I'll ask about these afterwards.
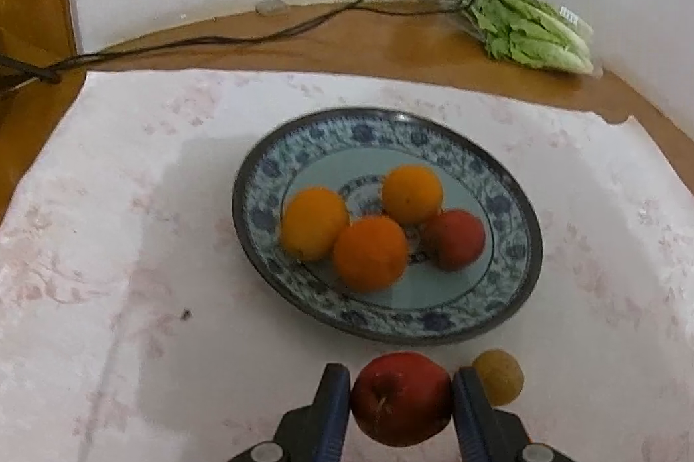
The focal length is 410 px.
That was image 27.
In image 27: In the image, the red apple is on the right.
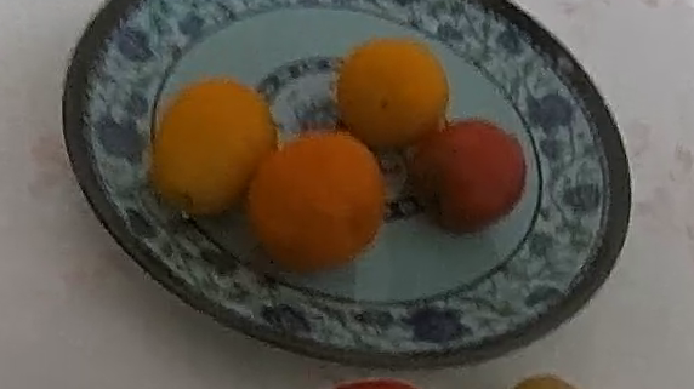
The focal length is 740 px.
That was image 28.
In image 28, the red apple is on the right.
